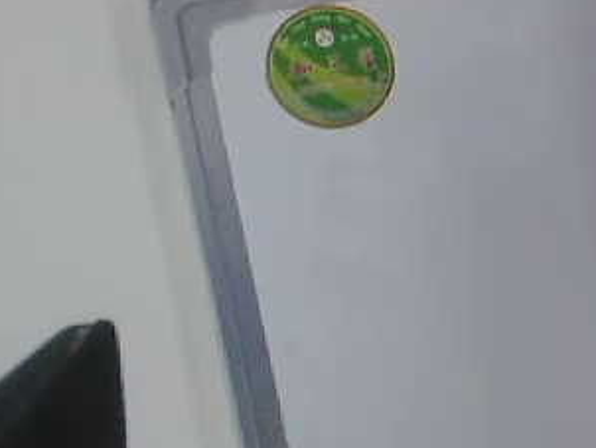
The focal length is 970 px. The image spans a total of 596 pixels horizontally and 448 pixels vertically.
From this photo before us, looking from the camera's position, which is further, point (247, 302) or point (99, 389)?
point (247, 302)

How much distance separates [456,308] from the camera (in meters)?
0.391

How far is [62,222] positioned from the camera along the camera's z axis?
39.6 centimetres

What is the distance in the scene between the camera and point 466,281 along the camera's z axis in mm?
393

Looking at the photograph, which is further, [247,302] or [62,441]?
[247,302]

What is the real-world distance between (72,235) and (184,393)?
76mm

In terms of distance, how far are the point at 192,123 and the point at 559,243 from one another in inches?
6.25

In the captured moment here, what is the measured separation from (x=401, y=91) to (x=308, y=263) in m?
0.082

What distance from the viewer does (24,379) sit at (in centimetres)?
10.4

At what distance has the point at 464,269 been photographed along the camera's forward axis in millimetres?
394

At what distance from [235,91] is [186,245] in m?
0.066

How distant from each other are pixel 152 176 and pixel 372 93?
0.096m

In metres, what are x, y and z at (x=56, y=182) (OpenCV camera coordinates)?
(-0.096, -0.017, 0.398)

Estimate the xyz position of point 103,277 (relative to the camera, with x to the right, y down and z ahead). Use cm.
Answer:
(-7.6, 2.0, 39.3)

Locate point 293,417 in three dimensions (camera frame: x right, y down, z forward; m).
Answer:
(-0.001, 0.073, 0.380)

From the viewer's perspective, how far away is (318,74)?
40.2 cm

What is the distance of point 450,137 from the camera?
40.2 centimetres

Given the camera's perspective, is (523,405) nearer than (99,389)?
No

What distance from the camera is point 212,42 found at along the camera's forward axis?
401mm

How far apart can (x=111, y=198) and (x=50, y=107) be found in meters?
0.046

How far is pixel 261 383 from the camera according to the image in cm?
38.1
